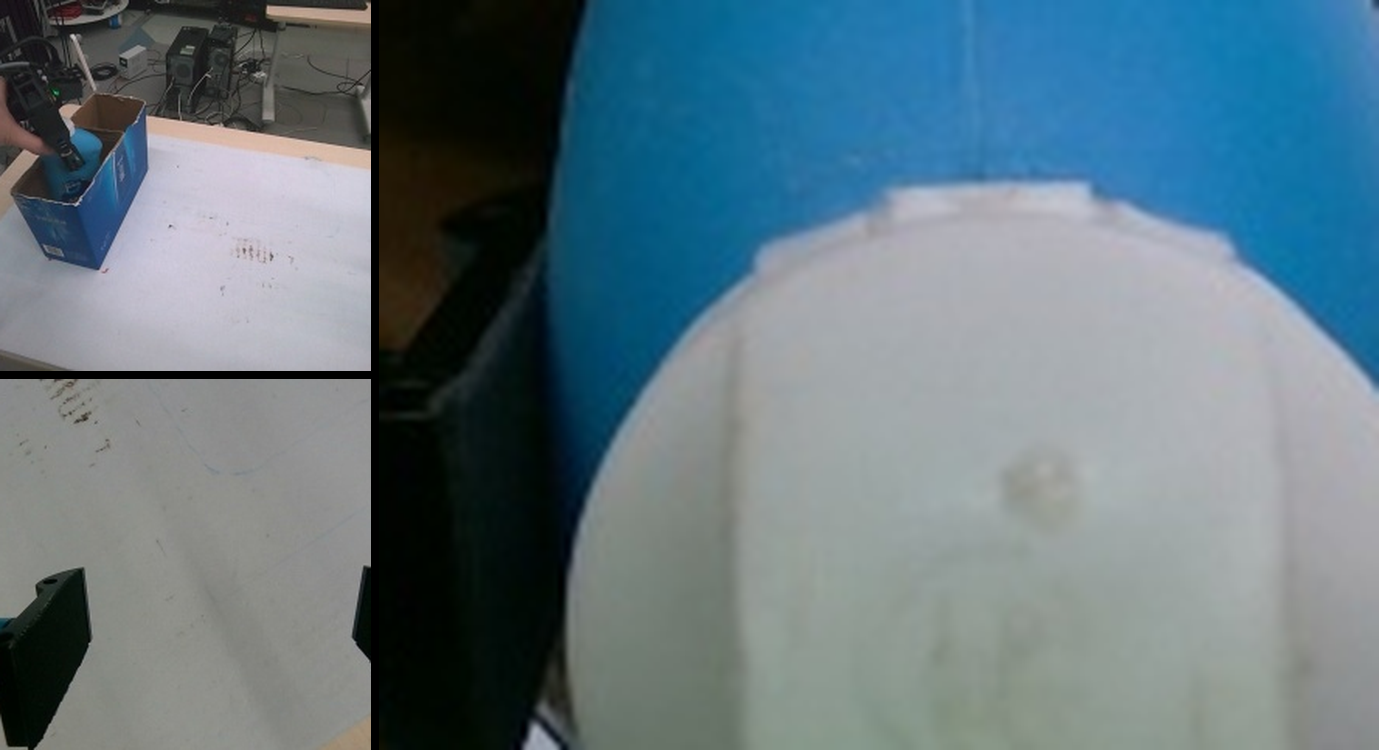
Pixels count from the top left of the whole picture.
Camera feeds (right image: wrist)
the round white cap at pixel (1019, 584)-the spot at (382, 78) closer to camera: round white cap at pixel (1019, 584)
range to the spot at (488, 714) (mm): 82
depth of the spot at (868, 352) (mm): 60
